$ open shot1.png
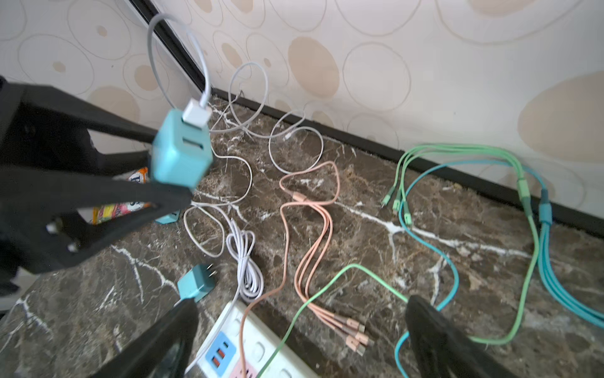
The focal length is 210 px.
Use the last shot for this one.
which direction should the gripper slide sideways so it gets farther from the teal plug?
right
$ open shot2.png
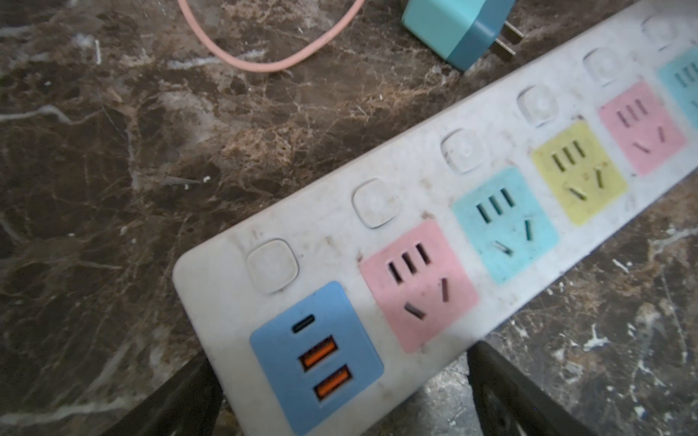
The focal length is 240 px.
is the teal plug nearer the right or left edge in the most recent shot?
right
